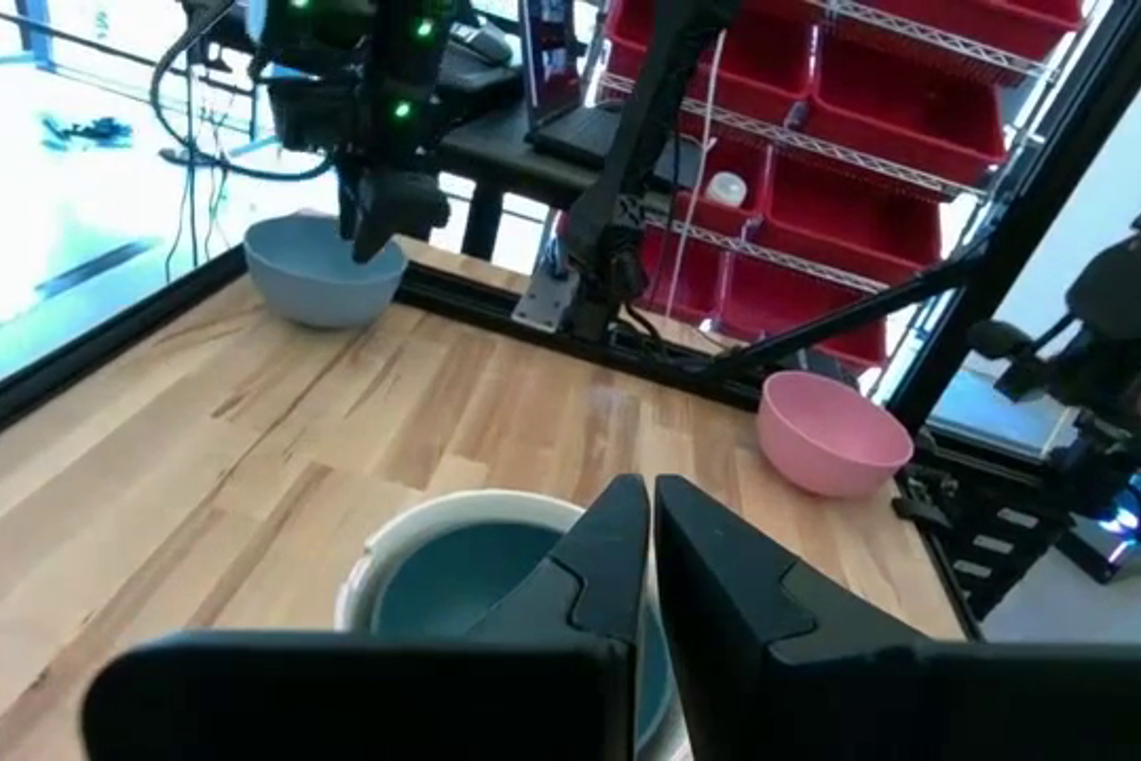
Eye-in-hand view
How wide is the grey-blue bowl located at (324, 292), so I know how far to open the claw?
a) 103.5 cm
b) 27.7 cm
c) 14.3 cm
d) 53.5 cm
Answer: c
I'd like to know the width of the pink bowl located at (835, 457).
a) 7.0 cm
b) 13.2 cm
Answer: b
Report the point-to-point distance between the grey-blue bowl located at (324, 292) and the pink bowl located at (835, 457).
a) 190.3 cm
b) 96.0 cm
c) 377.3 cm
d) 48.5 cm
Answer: d
